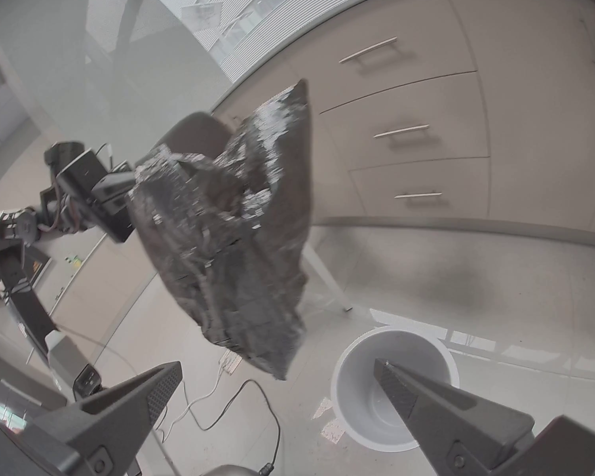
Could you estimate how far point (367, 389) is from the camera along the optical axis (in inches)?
18.27

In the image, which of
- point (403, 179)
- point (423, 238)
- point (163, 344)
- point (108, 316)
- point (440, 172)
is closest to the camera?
point (440, 172)

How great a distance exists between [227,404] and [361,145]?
3.481ft

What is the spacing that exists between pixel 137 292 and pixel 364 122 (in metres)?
2.629

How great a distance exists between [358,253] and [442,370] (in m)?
0.618

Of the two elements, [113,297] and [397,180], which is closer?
[397,180]

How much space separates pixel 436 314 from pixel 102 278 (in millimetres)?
2722

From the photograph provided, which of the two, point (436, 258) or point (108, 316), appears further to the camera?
point (108, 316)

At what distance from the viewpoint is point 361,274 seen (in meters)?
0.805

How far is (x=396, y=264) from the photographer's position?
2.458 ft

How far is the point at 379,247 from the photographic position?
84.8cm

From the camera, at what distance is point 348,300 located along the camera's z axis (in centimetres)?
68.9

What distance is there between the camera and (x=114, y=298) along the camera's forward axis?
5.493ft

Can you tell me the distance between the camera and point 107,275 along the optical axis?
162.3 centimetres

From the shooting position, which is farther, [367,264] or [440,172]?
[367,264]

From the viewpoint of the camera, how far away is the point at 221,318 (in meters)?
0.151

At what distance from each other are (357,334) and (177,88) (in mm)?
1585

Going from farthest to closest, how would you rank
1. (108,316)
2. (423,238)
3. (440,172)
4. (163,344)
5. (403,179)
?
(108,316)
(163,344)
(423,238)
(403,179)
(440,172)

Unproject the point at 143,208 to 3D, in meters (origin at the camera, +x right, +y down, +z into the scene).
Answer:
(-0.114, -0.025, 0.129)

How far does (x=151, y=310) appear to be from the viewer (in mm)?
1574

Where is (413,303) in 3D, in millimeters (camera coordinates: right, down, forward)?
(385, 204, 613)

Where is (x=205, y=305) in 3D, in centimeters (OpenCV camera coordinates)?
(-7.5, 5.5, 15.2)

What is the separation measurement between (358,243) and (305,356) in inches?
21.10
